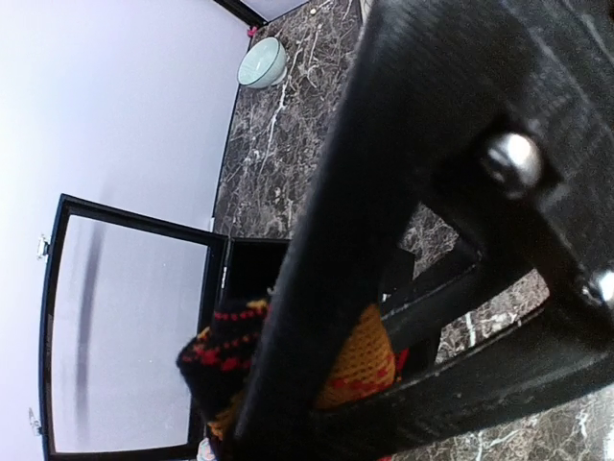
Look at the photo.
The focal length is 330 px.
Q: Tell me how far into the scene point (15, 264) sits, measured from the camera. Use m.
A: About 0.379 m
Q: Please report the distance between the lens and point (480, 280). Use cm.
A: About 7.4 cm
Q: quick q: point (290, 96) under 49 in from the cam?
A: Yes
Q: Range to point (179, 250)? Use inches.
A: About 17.7 in
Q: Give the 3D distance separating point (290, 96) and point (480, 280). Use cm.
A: About 56.2 cm
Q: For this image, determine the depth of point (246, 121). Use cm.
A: About 64.3 cm
